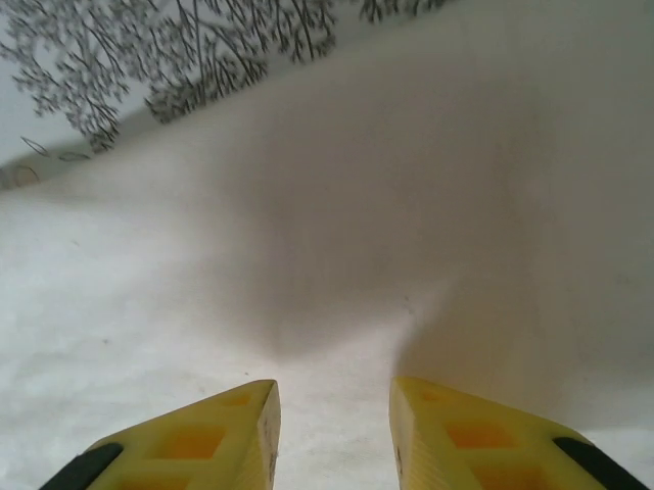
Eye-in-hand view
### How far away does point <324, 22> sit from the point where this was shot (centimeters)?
7.3 centimeters.

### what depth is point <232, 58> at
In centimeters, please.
8.0 centimeters.

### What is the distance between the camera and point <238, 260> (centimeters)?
9.9 centimeters.

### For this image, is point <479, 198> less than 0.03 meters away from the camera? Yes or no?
No.

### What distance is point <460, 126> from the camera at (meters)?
0.073 meters.

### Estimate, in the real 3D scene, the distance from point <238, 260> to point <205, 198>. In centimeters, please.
1.7 centimeters.

